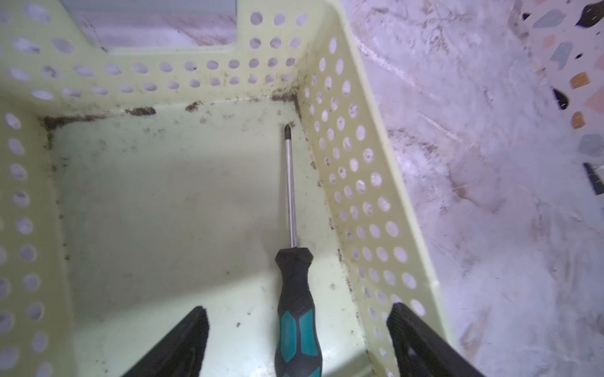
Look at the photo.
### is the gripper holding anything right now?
No, the gripper fingers are open and nothing is between their tips.

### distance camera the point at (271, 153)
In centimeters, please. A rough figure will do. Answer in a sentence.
That's 18 centimeters.

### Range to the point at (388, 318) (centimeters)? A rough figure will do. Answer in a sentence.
That's 10 centimeters.

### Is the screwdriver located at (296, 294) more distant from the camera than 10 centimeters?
yes

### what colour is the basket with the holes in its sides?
It's a pale cream or yellowish colour.

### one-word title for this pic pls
Screwdriver

